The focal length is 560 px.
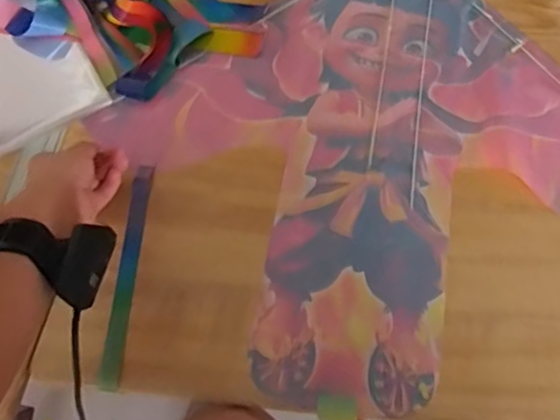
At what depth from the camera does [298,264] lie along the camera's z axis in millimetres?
611

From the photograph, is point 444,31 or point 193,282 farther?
point 444,31

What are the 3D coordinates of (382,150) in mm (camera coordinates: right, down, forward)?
(123, -72, 652)

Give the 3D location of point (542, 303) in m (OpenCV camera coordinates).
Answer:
(0.272, 0.098, 0.548)

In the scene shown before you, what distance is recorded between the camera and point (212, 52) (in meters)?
0.74

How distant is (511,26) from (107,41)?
54.1 cm

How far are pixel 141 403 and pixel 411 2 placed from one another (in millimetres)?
829

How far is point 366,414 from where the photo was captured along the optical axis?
0.54 m

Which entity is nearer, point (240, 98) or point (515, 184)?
point (515, 184)

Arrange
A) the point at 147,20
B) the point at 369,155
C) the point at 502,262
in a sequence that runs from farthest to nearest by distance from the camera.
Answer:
the point at 147,20 > the point at 369,155 > the point at 502,262

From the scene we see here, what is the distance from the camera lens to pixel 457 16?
0.72 meters

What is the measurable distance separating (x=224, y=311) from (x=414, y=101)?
1.104 ft

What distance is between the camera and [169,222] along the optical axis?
66.0 cm

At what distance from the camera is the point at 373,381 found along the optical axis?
0.55 m

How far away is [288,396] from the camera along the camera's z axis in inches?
22.07

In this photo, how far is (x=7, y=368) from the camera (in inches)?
17.58

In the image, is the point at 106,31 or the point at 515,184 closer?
the point at 515,184

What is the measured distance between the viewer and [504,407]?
1.695 feet

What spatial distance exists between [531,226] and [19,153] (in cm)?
60.3

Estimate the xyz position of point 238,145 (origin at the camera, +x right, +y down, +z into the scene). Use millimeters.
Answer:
(-48, -79, 686)

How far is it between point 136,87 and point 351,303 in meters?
0.38

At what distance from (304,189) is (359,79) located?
0.17 metres

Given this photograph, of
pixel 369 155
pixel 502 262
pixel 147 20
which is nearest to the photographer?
pixel 502 262
